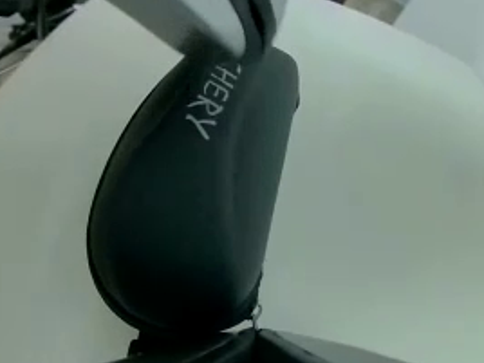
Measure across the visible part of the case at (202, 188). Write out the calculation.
Physical span ~ 7.1 cm
Edge pixels: (106, 168), (274, 204)
Apparent span = sqrt((274 - 106)**2 + (204 - 168)**2) = 172 px
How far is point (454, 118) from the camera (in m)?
0.286
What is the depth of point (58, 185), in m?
0.132
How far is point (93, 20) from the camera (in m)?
0.206
